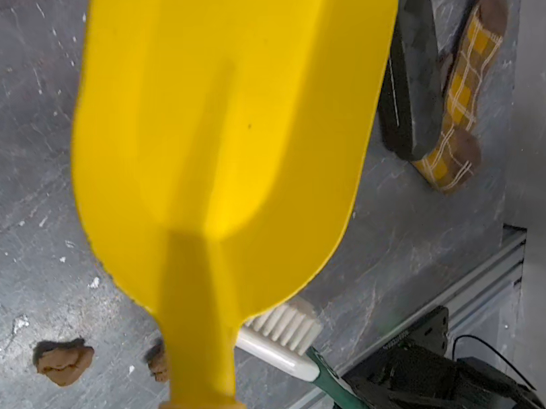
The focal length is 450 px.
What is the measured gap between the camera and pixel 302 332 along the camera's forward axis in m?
0.199

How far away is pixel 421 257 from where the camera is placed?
0.550 m

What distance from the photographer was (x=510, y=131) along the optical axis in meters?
0.645

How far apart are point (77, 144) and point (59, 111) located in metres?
0.188

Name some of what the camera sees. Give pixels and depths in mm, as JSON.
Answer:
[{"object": "yellow trowel", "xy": [230, 86], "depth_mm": 122}]

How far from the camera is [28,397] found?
0.855 feet

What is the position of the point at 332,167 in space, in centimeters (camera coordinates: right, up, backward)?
(1.6, 0.9, -13.7)

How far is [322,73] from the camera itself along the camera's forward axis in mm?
139

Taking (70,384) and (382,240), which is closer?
(70,384)

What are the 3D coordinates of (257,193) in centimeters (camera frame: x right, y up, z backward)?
(-0.5, 0.3, -13.0)

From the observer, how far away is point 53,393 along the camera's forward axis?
0.890ft

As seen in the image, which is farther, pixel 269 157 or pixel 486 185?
pixel 486 185

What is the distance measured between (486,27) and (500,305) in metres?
0.375

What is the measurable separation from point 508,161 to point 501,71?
16.2 centimetres

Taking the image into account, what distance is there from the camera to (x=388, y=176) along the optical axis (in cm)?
48.1

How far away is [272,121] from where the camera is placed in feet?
0.434

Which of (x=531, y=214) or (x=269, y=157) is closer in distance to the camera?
(x=269, y=157)

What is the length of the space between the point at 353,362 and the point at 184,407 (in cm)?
45.5
